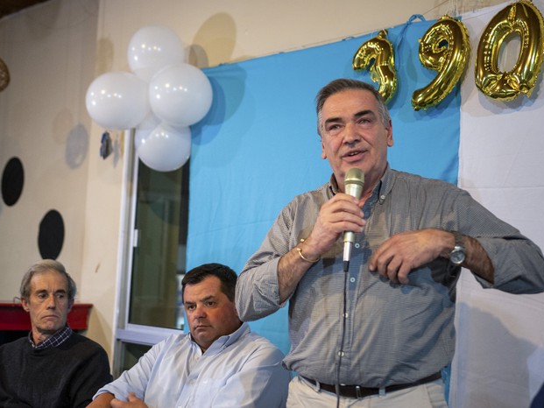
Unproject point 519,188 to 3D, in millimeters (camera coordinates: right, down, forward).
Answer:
(1032, -64, 2622)

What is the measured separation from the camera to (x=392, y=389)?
64.6 inches

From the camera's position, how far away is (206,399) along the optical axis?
102 inches

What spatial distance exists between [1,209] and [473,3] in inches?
196

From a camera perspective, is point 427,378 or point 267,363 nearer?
point 427,378

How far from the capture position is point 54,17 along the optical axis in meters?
5.87

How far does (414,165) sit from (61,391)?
1.92 metres

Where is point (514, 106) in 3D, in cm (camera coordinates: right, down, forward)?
(103, -42, 267)

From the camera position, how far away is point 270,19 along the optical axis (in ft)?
12.4

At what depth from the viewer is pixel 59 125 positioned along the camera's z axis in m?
5.66

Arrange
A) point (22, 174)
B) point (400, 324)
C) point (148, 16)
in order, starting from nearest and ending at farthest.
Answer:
1. point (400, 324)
2. point (148, 16)
3. point (22, 174)

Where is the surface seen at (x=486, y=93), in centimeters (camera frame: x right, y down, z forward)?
(93, -48, 271)

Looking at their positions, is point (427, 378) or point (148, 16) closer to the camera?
point (427, 378)

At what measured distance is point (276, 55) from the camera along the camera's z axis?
11.7ft

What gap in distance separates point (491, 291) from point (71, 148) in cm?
396

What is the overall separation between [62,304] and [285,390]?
1.24 meters

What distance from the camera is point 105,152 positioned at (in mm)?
4603

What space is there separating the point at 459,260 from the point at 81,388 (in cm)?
198

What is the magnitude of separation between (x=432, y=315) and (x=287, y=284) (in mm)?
396

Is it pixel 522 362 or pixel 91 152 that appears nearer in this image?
pixel 522 362

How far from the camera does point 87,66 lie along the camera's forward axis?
215 inches

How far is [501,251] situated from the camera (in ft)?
5.20

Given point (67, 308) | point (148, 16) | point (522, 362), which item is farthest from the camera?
point (148, 16)
